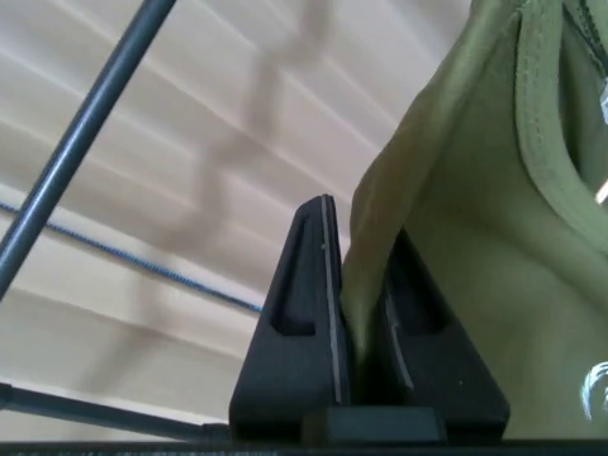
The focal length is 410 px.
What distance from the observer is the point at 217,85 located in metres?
0.662

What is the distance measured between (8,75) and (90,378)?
448 millimetres

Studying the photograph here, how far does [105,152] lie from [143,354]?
0.350 m

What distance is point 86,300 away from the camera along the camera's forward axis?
2.163ft

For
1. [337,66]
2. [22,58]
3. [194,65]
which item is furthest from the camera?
[337,66]

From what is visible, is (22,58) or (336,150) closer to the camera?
(22,58)

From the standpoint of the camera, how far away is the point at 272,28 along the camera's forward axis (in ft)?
2.255

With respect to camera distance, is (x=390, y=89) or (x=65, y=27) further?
(x=390, y=89)

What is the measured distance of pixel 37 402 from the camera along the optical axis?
0.377 metres

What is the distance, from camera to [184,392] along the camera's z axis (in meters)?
0.749

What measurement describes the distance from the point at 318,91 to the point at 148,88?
0.281 meters

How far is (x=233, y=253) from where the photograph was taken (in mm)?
752

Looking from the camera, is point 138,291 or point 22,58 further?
point 138,291

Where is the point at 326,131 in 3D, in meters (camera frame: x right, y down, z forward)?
(0.040, -0.177, 0.748)

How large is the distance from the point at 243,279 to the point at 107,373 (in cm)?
26.5

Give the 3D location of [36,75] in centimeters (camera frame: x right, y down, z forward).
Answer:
(-33.1, -18.9, 51.1)

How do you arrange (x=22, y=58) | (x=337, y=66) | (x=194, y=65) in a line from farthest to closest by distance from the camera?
(x=337, y=66) > (x=194, y=65) > (x=22, y=58)

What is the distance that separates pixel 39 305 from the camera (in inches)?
24.93

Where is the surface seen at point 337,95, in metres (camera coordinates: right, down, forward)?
(0.063, -0.249, 0.772)

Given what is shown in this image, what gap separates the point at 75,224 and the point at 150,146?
5.96 inches

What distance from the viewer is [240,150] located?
71.4 cm

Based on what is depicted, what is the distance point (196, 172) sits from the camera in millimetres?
657

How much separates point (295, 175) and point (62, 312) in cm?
45.8
